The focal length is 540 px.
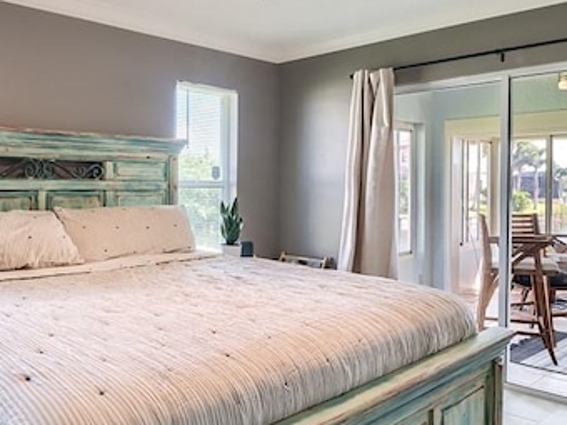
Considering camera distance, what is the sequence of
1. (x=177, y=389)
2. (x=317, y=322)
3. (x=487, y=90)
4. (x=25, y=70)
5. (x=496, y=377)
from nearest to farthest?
(x=177, y=389), (x=317, y=322), (x=496, y=377), (x=25, y=70), (x=487, y=90)

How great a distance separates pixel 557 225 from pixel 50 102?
359cm

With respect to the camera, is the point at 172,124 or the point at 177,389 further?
the point at 172,124

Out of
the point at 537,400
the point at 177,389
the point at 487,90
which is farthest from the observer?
the point at 487,90

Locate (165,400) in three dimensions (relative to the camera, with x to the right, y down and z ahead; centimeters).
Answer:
(-28, 44, 124)

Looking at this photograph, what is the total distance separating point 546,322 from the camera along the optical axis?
4.27 m

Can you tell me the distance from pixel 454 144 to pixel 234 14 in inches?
89.2

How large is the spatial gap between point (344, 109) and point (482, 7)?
122cm

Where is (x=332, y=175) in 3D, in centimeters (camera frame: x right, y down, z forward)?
(39, -31, 469)

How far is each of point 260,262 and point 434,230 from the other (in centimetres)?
244

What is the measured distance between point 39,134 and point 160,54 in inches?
50.8

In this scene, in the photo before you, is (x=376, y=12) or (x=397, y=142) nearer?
(x=376, y=12)

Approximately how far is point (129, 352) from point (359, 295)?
109 cm

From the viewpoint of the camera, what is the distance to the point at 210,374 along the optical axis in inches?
54.4

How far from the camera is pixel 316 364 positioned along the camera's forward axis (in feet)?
5.39

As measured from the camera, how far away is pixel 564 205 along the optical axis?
13.5 feet

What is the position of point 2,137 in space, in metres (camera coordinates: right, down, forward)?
(-1.62, -0.43, 2.88)

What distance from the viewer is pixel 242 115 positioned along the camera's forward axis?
4.66 meters

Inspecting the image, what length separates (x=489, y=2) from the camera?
149 inches

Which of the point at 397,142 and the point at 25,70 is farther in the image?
the point at 397,142

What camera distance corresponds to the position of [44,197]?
122 inches

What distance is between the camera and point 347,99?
455cm

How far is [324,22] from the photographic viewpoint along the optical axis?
4101 mm
